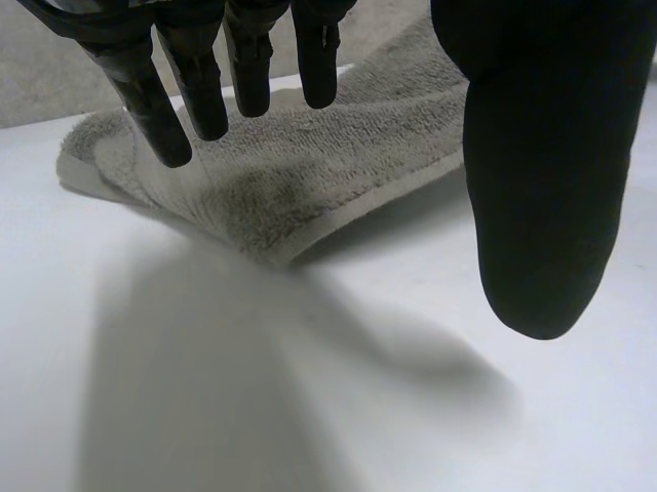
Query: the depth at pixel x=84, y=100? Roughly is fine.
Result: That's 55 cm.
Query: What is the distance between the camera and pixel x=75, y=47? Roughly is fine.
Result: Depth: 52 cm.
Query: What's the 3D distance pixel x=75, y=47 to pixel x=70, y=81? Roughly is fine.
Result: It comes to 4 cm.
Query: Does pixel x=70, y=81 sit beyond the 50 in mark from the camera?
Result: No.
